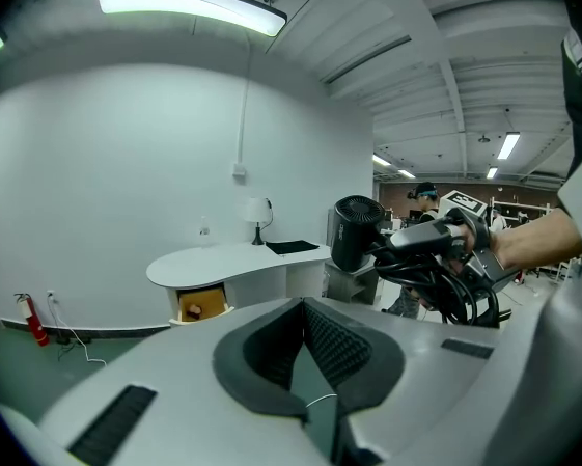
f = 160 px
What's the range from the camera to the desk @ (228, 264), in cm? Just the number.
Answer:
83.3
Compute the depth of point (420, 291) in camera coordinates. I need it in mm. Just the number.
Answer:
139
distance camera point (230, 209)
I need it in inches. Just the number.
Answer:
45.7
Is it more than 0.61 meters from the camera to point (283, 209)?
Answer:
yes
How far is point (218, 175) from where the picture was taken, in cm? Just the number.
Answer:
106.6
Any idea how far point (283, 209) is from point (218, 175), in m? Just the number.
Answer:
0.610
